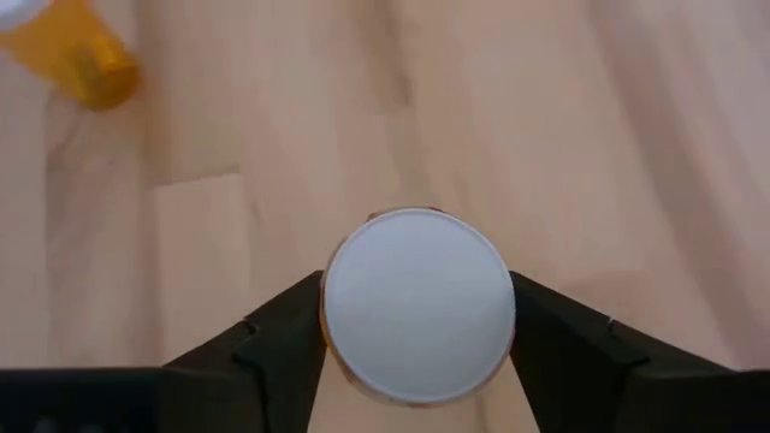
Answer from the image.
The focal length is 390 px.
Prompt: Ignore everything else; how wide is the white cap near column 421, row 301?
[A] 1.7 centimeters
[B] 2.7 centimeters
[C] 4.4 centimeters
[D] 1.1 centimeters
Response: [C]

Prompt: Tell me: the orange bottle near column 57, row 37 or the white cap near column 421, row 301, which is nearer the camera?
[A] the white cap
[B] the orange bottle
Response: [A]

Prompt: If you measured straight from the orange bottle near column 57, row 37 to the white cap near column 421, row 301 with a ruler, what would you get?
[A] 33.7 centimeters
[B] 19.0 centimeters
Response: [B]

